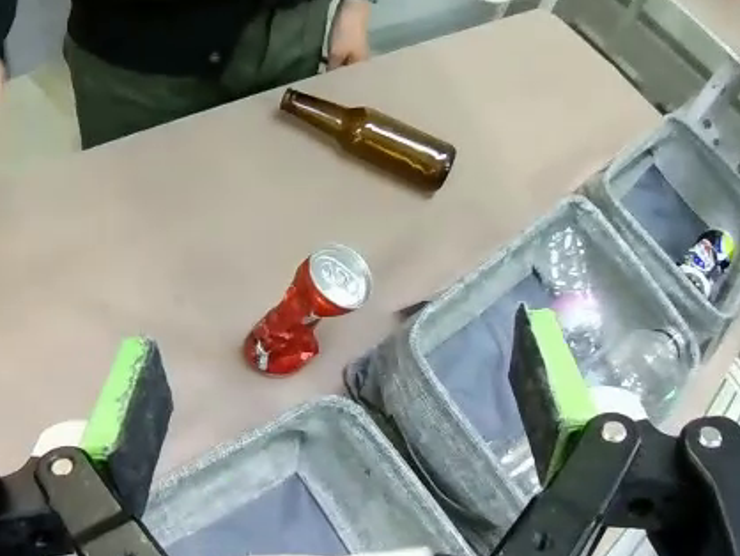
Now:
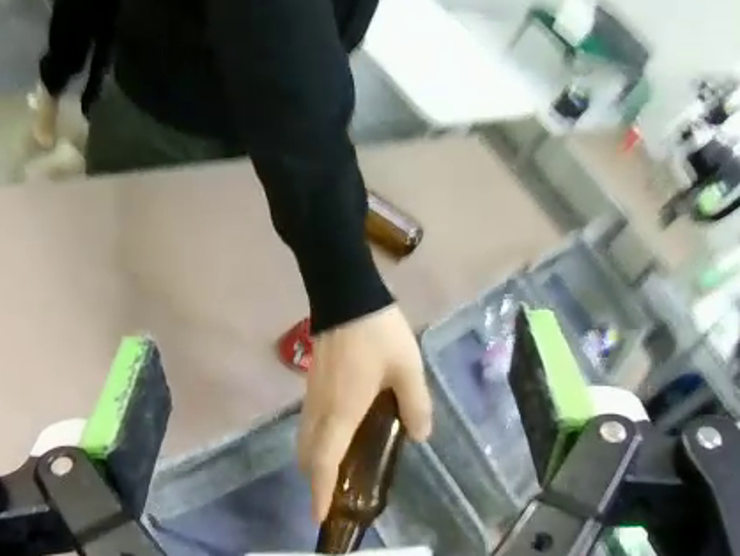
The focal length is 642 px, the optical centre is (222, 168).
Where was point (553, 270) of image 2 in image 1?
[649, 162]
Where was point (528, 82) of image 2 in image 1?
out of view
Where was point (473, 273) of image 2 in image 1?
[541, 190]
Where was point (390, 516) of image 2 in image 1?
hidden
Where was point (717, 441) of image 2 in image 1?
on the gripper
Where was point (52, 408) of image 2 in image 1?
out of view
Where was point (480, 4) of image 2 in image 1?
out of view
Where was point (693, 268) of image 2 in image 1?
out of view
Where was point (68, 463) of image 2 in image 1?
on the gripper
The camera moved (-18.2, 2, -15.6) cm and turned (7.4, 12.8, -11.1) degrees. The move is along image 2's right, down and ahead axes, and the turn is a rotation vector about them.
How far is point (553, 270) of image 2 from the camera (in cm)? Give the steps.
Same point in image 1: (649, 162)
Lens distortion: too large to triangulate
Depth by eye ≈ 101.8 cm
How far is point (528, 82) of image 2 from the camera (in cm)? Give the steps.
Same point in image 1: out of view, so can't triangulate
Depth by eye ≈ 201.2 cm
